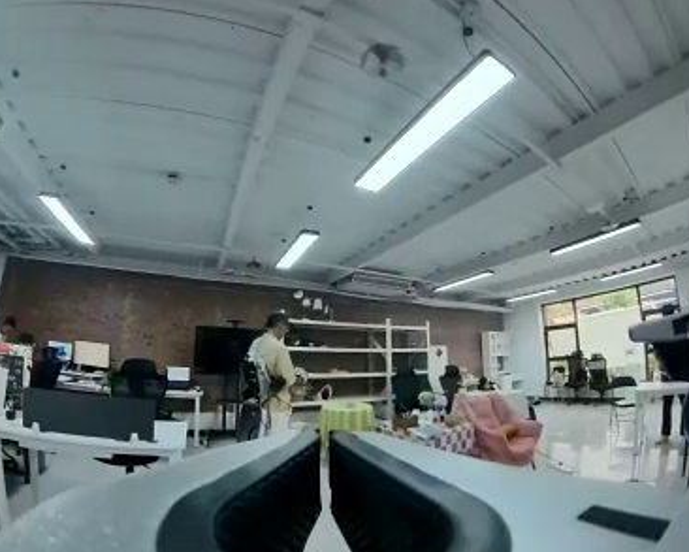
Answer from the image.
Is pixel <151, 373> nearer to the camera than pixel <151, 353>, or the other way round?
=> pixel <151, 373>
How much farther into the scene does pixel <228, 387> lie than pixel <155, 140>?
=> 195 cm
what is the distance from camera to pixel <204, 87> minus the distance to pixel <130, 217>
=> -136 cm
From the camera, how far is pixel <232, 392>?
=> 378 cm
